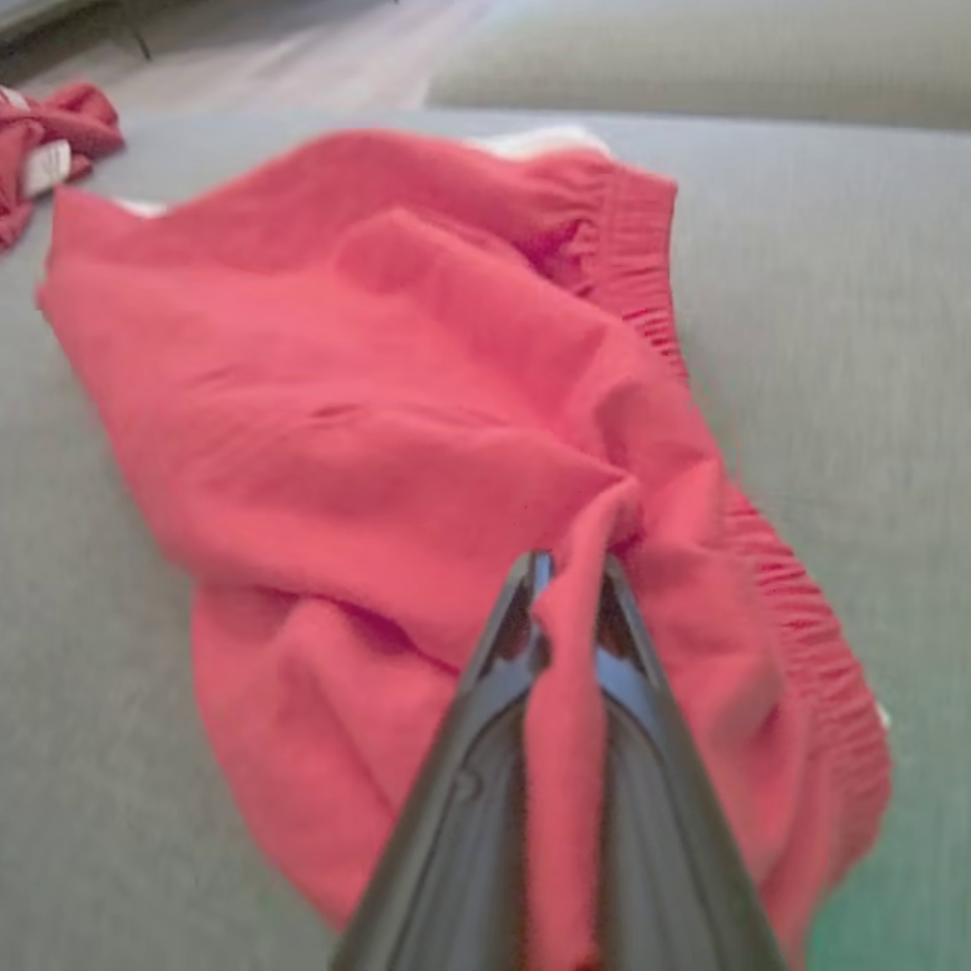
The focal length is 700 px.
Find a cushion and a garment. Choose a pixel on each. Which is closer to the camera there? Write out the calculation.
Cushion: at (917, 36), depth ~ 48.4 cm
Garment: at (373, 346), depth ~ 17.8 cm
Depths: 17.8 < 48.4
Closer: garment
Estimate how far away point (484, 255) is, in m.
0.179
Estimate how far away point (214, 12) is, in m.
2.164
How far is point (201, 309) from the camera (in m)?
0.181
